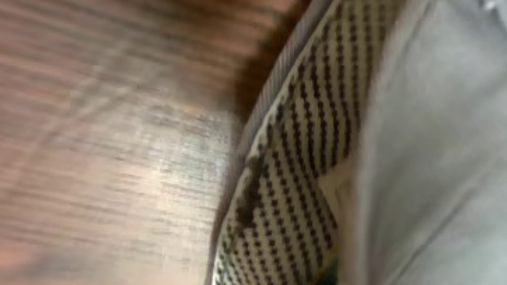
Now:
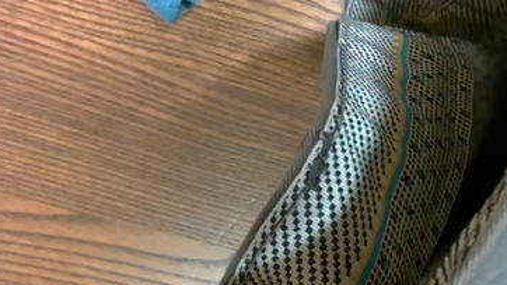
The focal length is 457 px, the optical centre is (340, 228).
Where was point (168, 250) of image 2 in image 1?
out of view
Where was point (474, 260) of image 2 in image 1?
moved
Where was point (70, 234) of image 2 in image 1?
out of view
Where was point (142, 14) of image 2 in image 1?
out of view
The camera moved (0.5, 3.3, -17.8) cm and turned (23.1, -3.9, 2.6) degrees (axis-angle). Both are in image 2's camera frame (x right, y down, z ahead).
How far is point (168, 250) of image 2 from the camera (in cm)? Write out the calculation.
In image 1: out of view, so can't triangulate
Depth ≈ 26.7 cm
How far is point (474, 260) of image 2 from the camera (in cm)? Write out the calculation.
In image 1: it moved, so can't triangulate
Depth ≈ 9.0 cm
